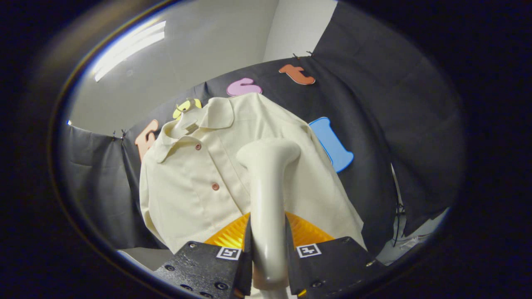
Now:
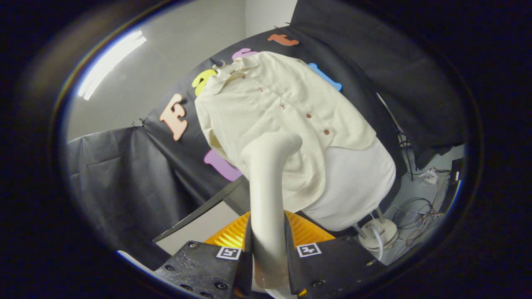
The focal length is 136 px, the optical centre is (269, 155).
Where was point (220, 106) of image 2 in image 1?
[157, 187]
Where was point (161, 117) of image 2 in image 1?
[136, 140]
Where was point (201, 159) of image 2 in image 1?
hidden
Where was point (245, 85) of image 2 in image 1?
[192, 163]
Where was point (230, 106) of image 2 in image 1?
[166, 193]
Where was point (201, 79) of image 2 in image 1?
[183, 110]
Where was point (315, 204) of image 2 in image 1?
out of view
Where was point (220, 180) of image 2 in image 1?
hidden
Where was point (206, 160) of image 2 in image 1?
hidden
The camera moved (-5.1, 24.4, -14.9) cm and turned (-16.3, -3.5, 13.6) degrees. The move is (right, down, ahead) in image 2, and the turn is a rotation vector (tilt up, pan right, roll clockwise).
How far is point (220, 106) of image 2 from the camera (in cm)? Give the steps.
Same point in image 1: (157, 187)
Lens distortion: too large to triangulate
Depth ≈ 39.4 cm
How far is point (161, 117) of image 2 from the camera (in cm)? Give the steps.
Same point in image 1: (136, 140)
Lens distortion: too large to triangulate
Depth ≈ 75.7 cm
